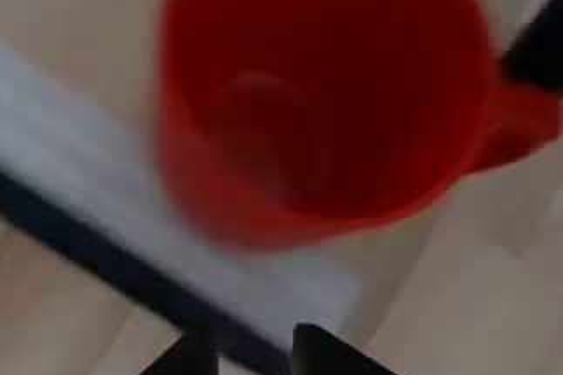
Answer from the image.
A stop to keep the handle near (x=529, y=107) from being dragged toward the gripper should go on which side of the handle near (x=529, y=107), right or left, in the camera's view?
Left.

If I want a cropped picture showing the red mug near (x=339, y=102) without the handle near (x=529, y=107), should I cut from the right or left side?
Right.

